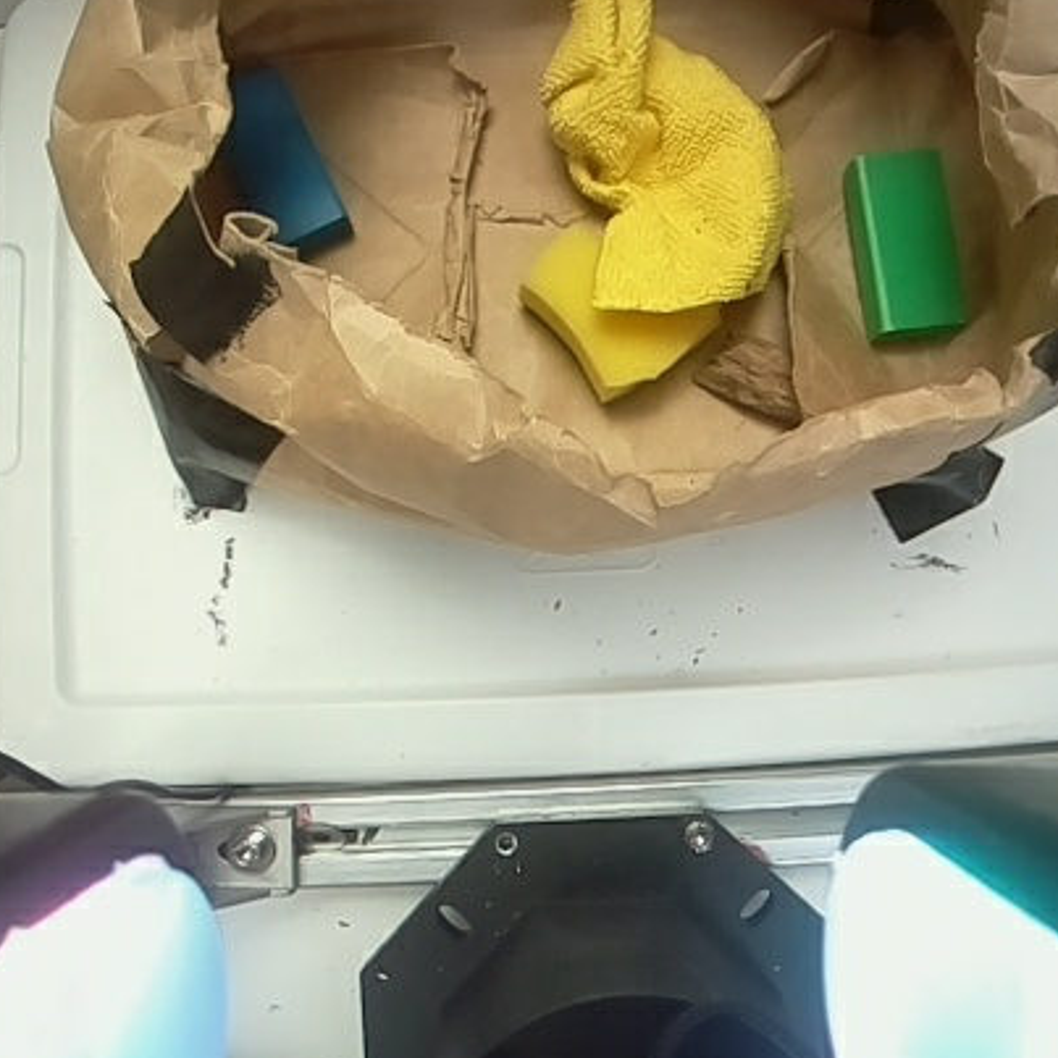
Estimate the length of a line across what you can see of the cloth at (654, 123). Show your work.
Actual size ≈ 6.0 cm
Edges: (562, 147), (745, 100)
Apparent size = sqrt((745 - 562)^2 + (147 - 100)^2) = 189 px
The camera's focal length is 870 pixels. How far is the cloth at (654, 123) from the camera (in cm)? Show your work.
Depth = focal length * actual size / apparent size = 870 * 6.0 / 189 = 27.6 cm
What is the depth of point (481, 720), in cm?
28.3
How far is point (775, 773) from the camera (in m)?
0.279
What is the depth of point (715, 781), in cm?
27.8
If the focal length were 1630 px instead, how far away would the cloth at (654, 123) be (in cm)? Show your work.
Depth = focal length * actual size / apparent size = 1630 * 6.0 / 189 = 51.7 cm
